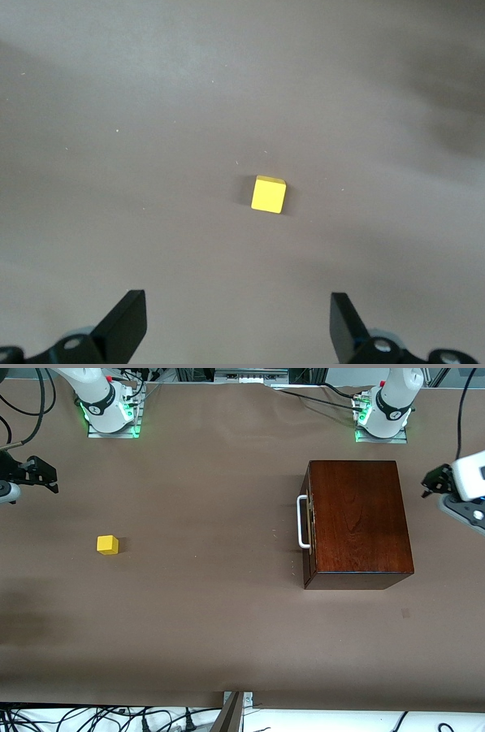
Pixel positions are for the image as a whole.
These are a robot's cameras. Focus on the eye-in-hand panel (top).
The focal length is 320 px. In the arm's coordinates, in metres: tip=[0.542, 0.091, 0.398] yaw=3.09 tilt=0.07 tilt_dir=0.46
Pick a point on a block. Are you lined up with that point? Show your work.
Block: at (269, 195)
Going straight down, the gripper lands at: (265, 189)
Offset right in the image ≈ 0.004 m
Offset up in the image ≈ -0.009 m
Image right, in the arm's axes = (cos(yaw), sin(yaw)) = (cos(3.09), sin(3.09)) = (-0.999, 0.052)
Image up, in the arm's axes = (-sin(yaw), cos(yaw)) = (-0.052, -0.999)
Move = offset right × image right + offset up × image up = 0.004 × (-0.999, 0.052) + (-0.009) × (-0.052, -0.999) = (-0.004, 0.009) m
New position = tip + move = (0.542, 0.091) + (-0.004, 0.009) = (0.538, 0.100) m
Distance to move = √((-0.004)² + 0.009²) = 0.010 m
Lined up (within 0.02 m)? 0.010 < 0.02, so yes
